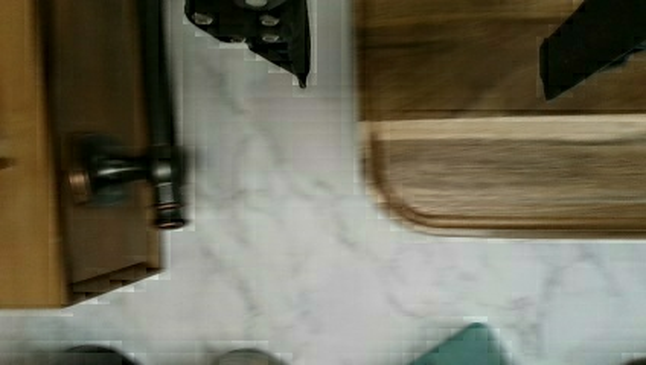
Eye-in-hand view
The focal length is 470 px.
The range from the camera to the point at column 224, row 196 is 39.5 cm.
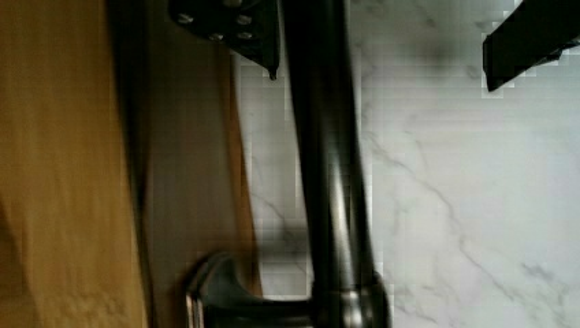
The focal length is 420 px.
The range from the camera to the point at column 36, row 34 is 9.9 cm.
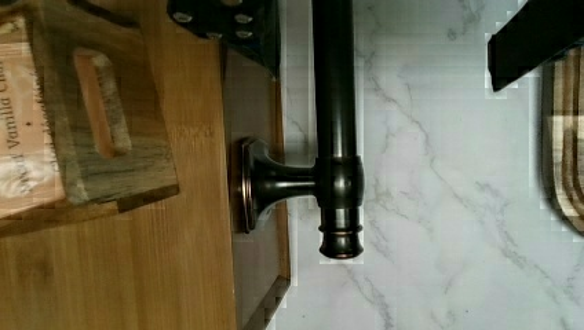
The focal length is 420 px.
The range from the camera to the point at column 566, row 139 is 26.7 cm.
